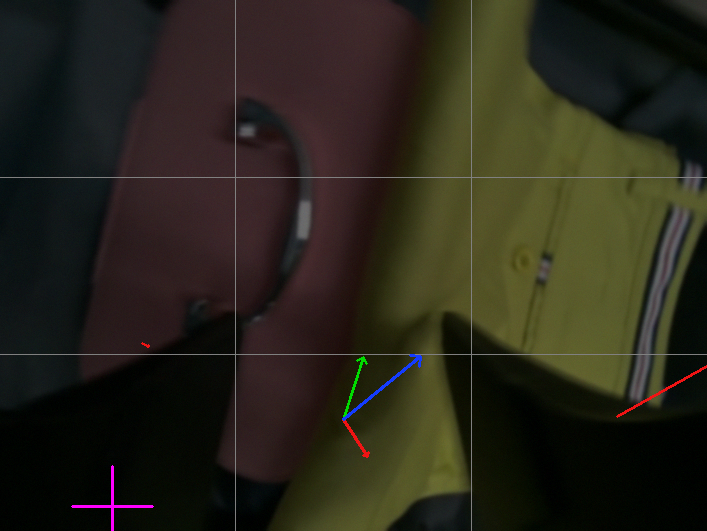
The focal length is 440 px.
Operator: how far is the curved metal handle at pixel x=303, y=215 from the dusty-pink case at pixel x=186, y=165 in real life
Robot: 5.9 centimetres
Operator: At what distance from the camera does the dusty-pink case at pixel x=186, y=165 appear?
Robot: 18.2 centimetres
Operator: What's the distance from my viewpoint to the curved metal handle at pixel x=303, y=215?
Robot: 16.2 centimetres
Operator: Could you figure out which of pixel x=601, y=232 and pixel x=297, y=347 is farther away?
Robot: pixel x=601, y=232
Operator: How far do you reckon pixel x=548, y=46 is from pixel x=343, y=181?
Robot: 18.1 centimetres
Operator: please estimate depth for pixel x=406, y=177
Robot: 14.5 centimetres
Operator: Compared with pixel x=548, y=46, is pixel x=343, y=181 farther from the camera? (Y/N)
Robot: N
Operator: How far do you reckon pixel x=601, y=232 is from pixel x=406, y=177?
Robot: 18.1 centimetres
